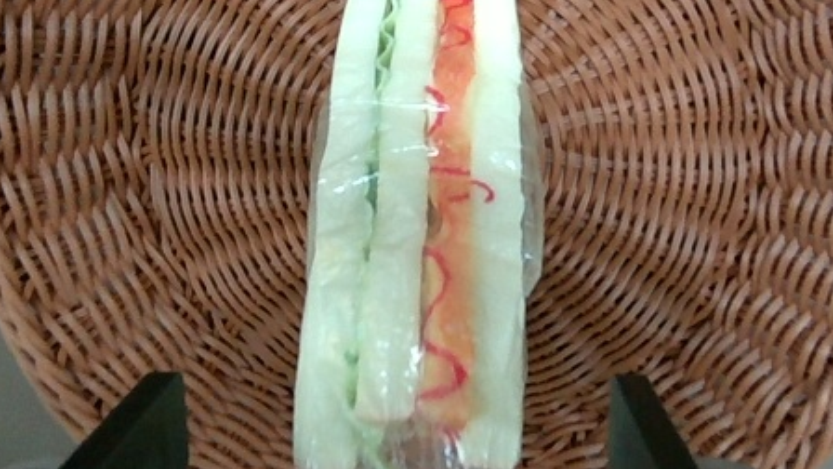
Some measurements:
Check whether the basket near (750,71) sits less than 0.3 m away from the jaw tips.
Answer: yep
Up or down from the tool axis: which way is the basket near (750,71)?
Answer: up
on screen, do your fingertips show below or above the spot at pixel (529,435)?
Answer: above
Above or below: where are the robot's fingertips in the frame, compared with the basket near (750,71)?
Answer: below
